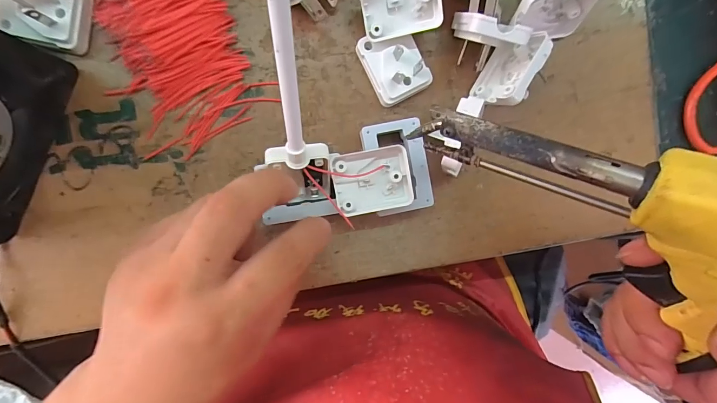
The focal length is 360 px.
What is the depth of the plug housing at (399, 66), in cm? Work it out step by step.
Edge pixels: (365, 36), (398, 103)
Physical size: about 5.1 cm
Apparent size = sqrt((398 - 365)^2 + (103 - 36)^2) = 75 px
Distance from the camera = focal length * physical size / apparent size = 360 * 5.1 / 75 = 24.5 cm
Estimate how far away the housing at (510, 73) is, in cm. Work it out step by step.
Edge pixels: (534, 32), (493, 104)
Physical size: about 5.6 cm
Apparent size = sqrt((534 - 493)^2 + (104 - 32)^2) = 83 px
Distance from the camera = focal length * physical size / apparent size = 360 * 5.6 / 83 = 24.3 cm
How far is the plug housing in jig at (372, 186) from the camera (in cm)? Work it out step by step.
Edge pixels: (333, 189), (410, 174)
Physical size: about 5.0 cm
Apparent size = sqrt((410 - 333)^2 + (189 - 174)^2) = 78 px
Distance from the camera = focal length * physical size / apparent size = 360 * 5.0 / 78 = 23.1 cm
